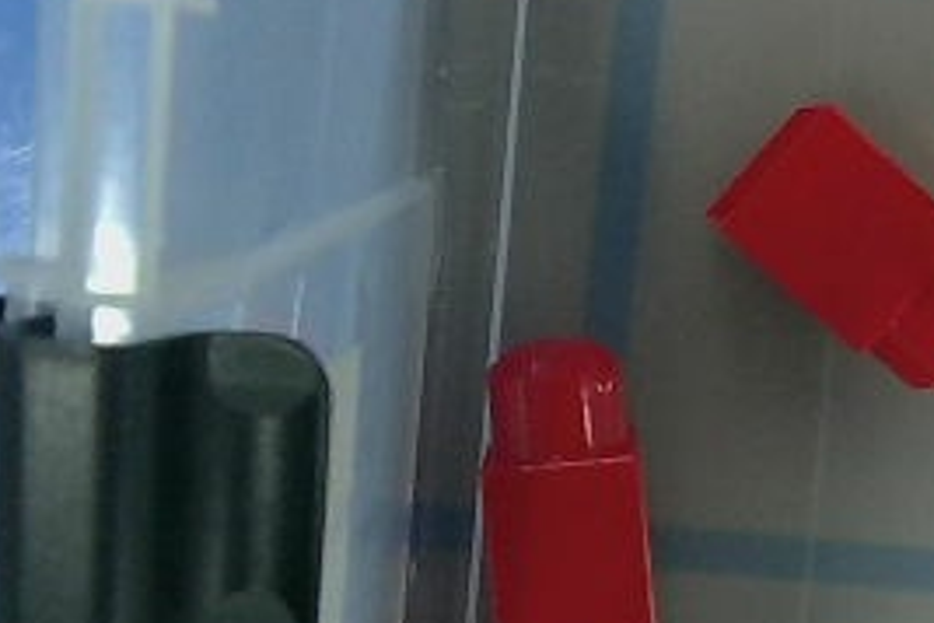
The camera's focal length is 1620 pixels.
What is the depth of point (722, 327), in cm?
34.1
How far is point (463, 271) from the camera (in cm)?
33.5
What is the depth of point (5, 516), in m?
0.165
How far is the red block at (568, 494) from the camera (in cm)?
30.8
